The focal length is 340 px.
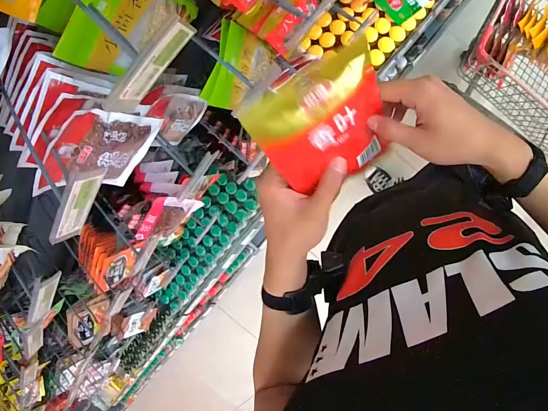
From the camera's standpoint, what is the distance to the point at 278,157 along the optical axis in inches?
11.95

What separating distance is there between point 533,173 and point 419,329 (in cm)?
18.6

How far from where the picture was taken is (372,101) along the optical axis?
0.31 m

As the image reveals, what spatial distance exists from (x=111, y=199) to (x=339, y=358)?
578 mm

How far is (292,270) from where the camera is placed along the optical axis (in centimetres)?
36.4

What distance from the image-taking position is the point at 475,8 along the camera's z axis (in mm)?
1033

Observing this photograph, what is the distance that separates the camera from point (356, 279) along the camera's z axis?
1.171 feet

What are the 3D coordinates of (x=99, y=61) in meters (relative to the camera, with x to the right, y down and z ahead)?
(-0.227, -0.172, 0.356)

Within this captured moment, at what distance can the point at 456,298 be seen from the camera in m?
0.24

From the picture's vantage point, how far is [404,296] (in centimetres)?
28.7

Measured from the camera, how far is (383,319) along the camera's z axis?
0.28 meters

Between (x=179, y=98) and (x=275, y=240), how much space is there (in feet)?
1.32

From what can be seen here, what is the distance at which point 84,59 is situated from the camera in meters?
0.34

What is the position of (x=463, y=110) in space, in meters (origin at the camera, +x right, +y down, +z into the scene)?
(0.169, -0.084, 0.259)

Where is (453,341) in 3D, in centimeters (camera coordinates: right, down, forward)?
(12.5, 10.2, 20.4)

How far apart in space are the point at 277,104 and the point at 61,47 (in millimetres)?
283
